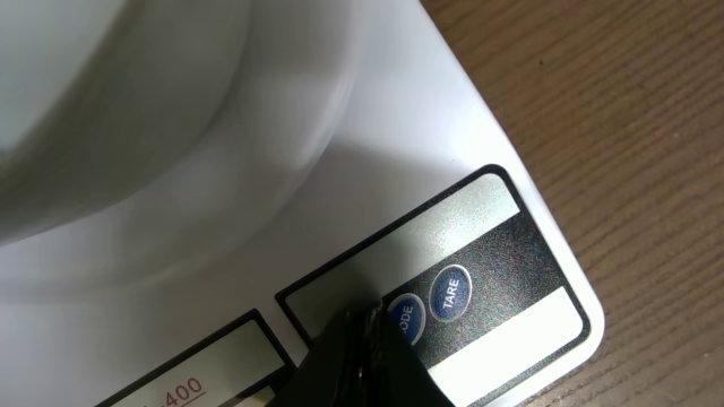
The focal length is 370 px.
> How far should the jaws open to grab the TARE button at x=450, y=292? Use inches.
Width-wise, the TARE button at x=450, y=292 comes in at 0.4 inches.
